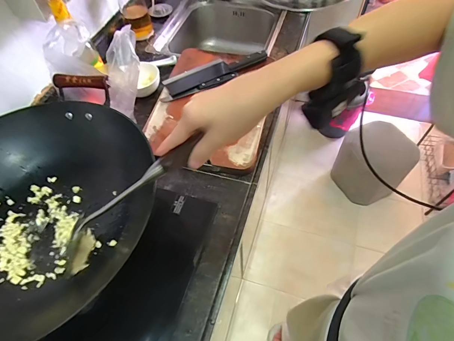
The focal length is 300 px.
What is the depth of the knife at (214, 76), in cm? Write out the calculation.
Edge pixels: (162, 99), (266, 57)
Real size across the view ≈ 30.9 cm
Size in pixels = √((266 - 162)² + (99 - 57)²) = 112 px
Depth = focal length × real size / size in pixels = 300 × 30.9 / 112 = 82.8 cm
